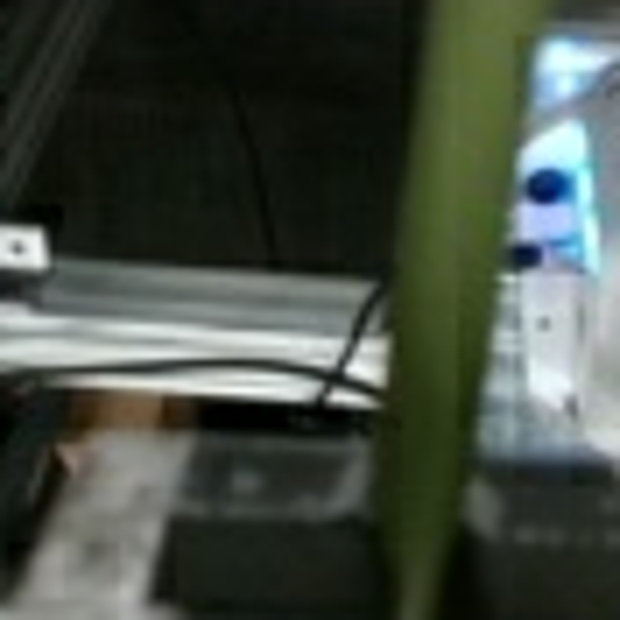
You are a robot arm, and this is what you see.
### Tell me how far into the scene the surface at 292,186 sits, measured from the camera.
approx. 166.8 cm

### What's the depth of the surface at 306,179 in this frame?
approx. 166.2 cm

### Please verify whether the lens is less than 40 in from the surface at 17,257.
yes

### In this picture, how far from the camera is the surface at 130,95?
approx. 157.4 cm

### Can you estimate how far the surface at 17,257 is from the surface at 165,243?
approx. 115.3 cm

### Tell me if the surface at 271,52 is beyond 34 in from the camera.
yes

